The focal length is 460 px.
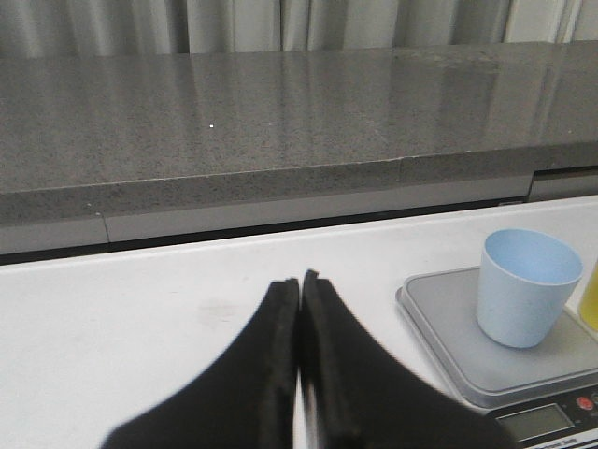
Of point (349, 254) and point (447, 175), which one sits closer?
point (349, 254)

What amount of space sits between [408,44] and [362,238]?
79.6 cm

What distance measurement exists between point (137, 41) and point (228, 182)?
67.0cm

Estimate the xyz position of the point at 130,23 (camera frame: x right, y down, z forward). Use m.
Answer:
(-0.379, -0.401, 1.032)

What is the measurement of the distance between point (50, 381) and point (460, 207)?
0.543 meters

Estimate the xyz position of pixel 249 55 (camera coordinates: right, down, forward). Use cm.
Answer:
(-11.4, -33.9, 105.5)

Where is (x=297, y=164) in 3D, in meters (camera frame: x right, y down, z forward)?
(-0.003, -0.049, 0.565)

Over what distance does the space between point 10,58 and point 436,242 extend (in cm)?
96.7

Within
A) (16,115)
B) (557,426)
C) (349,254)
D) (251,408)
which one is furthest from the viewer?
(16,115)

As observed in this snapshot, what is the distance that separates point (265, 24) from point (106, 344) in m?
0.828

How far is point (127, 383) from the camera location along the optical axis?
408 mm

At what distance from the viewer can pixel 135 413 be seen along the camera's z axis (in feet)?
1.256

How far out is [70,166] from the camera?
555mm

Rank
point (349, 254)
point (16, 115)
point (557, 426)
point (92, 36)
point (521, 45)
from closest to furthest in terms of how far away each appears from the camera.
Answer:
1. point (557, 426)
2. point (349, 254)
3. point (16, 115)
4. point (92, 36)
5. point (521, 45)

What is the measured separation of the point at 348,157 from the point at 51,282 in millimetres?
377

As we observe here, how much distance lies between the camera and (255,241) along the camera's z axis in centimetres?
59.0

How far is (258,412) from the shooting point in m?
0.063

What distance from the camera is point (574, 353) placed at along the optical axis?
15.34 inches

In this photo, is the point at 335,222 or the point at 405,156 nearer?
the point at 405,156

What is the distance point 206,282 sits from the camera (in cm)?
52.1

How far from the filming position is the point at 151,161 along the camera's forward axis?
22.33 inches

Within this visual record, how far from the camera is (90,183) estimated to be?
517 millimetres
